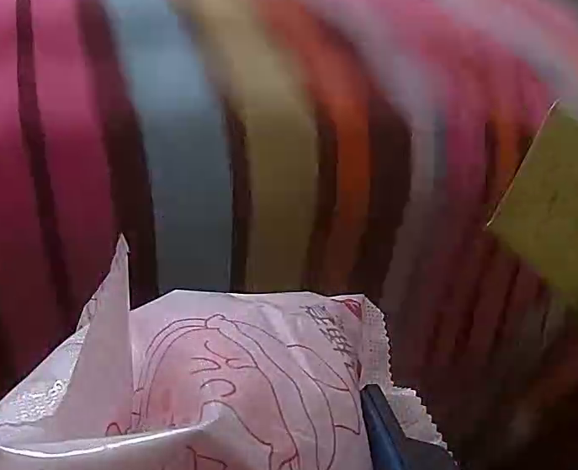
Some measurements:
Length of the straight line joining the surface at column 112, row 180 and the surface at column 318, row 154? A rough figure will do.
About 0.08 m apart.
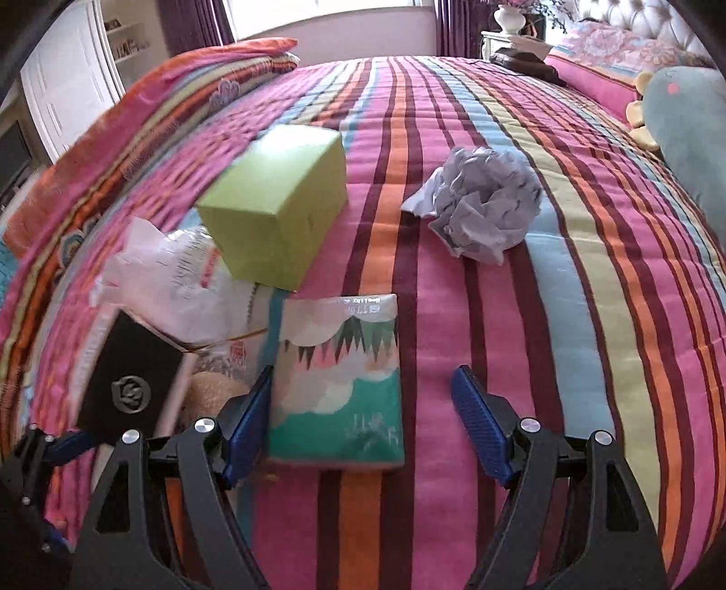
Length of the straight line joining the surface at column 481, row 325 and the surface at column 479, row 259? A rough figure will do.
About 0.03 m apart.
